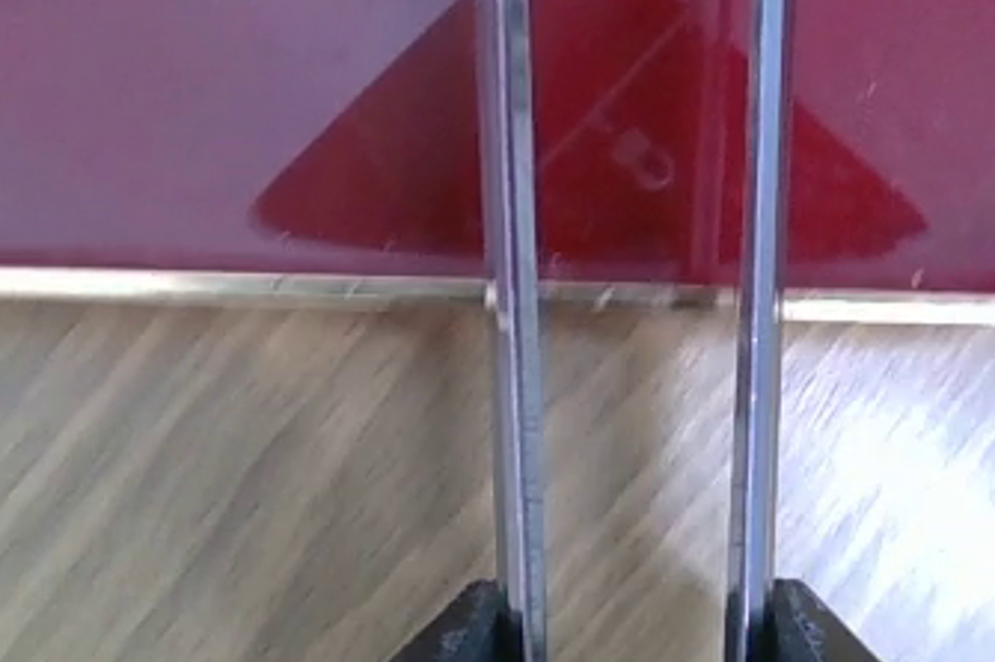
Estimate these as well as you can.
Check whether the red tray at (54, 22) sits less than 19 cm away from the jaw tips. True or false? True
